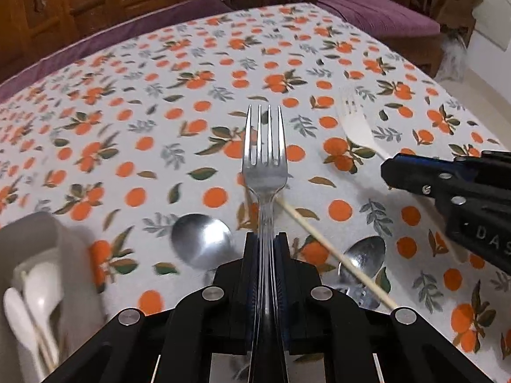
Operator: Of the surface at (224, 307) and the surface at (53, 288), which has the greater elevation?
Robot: the surface at (224, 307)
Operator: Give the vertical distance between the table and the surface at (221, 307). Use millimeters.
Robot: 111 mm
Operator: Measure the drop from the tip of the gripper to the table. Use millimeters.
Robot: 73 mm
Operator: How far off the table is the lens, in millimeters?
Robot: 197 mm
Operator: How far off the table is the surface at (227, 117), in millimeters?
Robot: 0 mm
